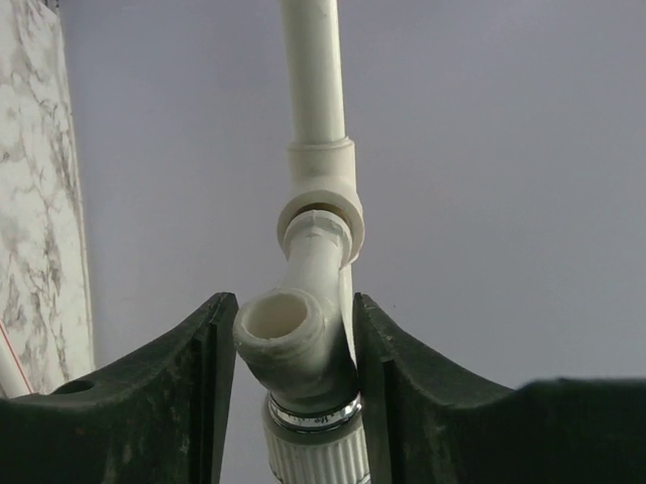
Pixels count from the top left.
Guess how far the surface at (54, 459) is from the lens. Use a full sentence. The distance from the camera to the surface at (54, 459) is 49 millimeters.
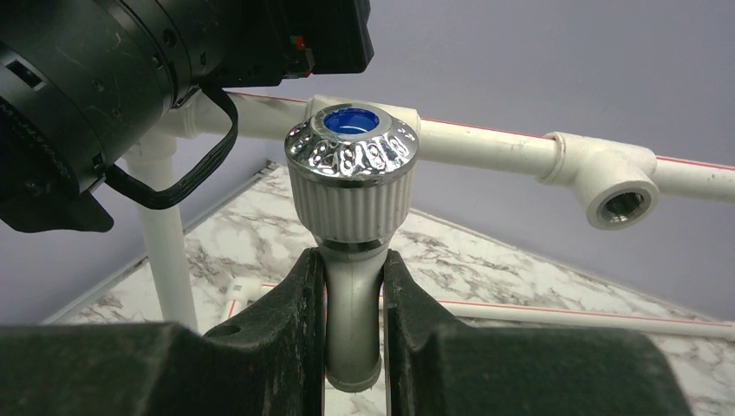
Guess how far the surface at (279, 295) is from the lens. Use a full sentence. The distance from the camera to the surface at (279, 295) is 98 millimeters.
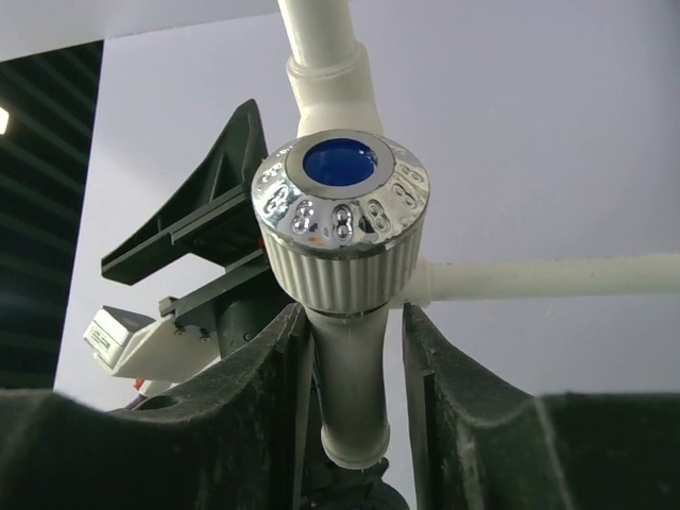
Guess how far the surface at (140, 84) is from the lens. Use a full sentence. The distance from the camera to the surface at (140, 84) is 817 millimeters.
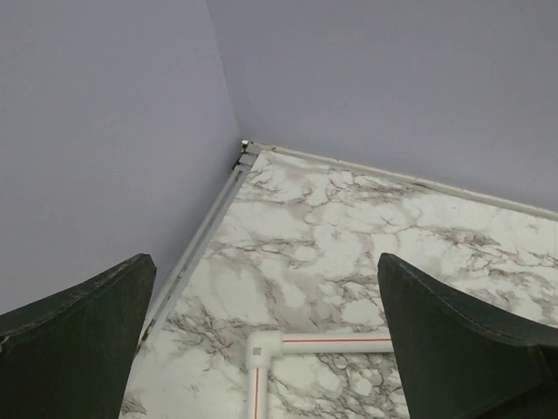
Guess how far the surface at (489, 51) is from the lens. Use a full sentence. The distance from the camera to the surface at (489, 51) is 443 millimeters.
